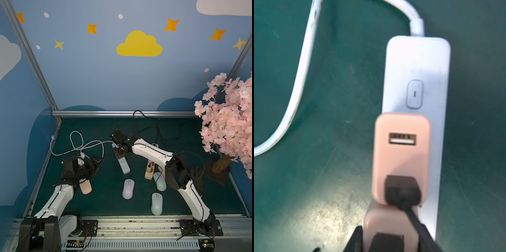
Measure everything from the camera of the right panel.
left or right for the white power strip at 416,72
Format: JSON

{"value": "right"}

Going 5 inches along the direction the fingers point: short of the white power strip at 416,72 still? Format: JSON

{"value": false}

